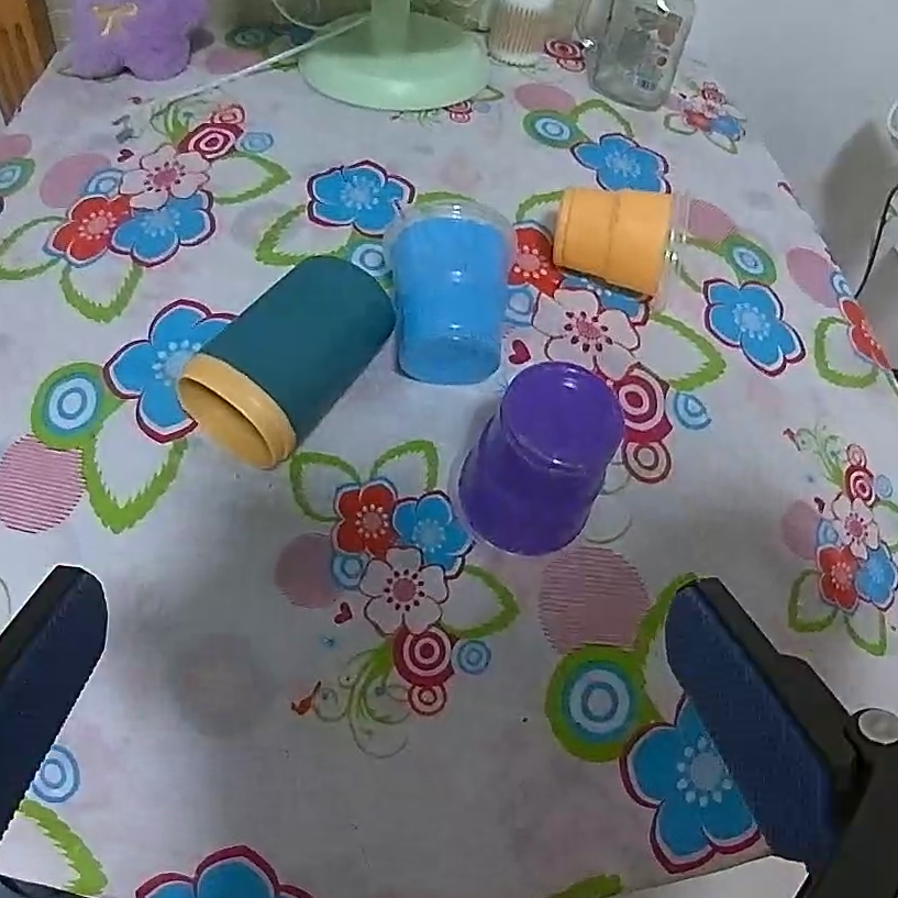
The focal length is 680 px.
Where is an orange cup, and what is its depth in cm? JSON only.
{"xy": [614, 242], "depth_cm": 38.4}
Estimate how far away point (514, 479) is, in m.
0.276
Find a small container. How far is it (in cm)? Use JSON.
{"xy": [524, 22], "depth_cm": 56.0}
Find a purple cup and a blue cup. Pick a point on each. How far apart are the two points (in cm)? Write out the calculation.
Purple cup: at (541, 462), depth ~ 26.1 cm
Blue cup: at (447, 300), depth ~ 33.8 cm
Offset in the image plane ~ 7.8 cm
Depth offset = 33.8 - 26.1 = 7.7 cm
Total distance = sqrt(offset in the image plane**2 + depth offset**2) = sqrt(7.8**2 + 7.7**2) = 11.0 cm
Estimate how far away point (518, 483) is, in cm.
27.6
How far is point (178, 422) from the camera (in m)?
0.351
